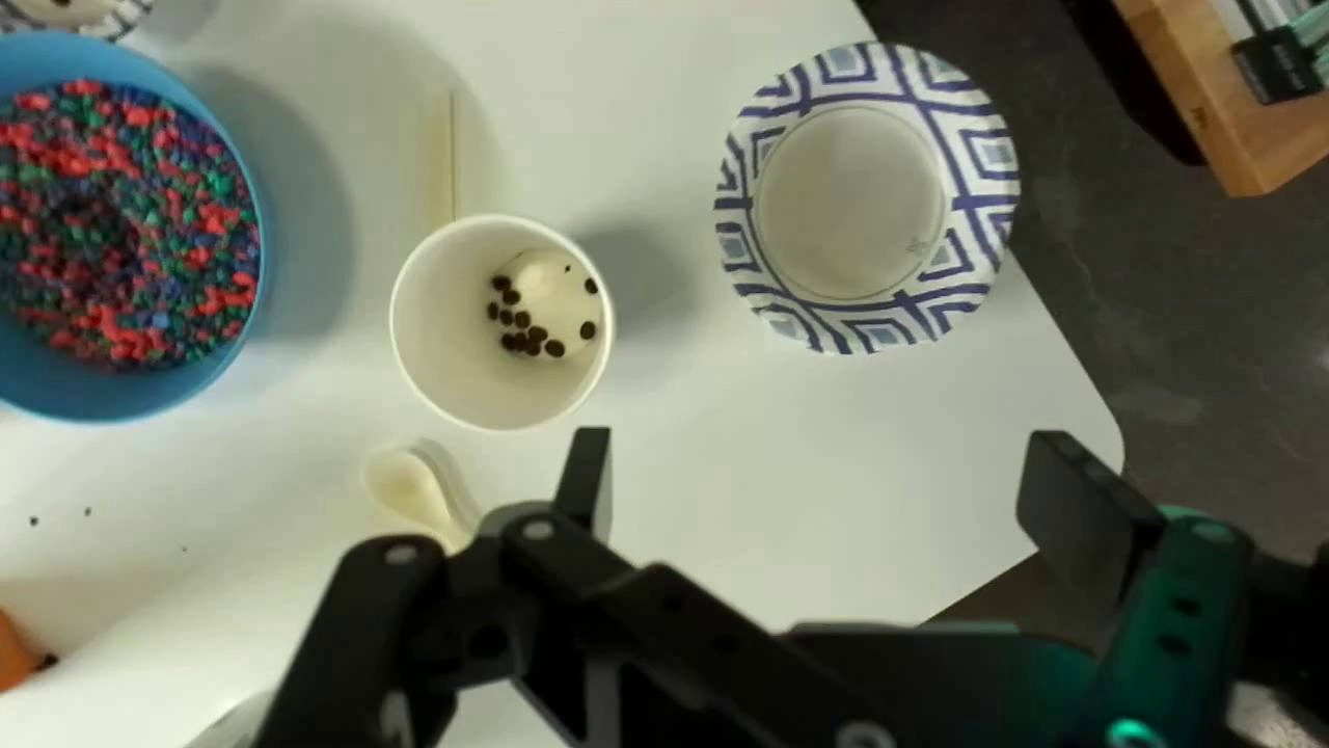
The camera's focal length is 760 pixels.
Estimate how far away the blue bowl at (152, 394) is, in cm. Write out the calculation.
Real span ≈ 16.2 cm
Opposite edges: (139, 56), (139, 417)
Span in pixels = 417 − 56 = 361 px
Distance from the camera = focal length × real span / span in pixels = 760 × 16.2 / 361 = 34.1 cm
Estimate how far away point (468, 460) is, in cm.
42.5
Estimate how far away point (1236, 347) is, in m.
1.117
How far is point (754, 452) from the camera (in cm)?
42.4
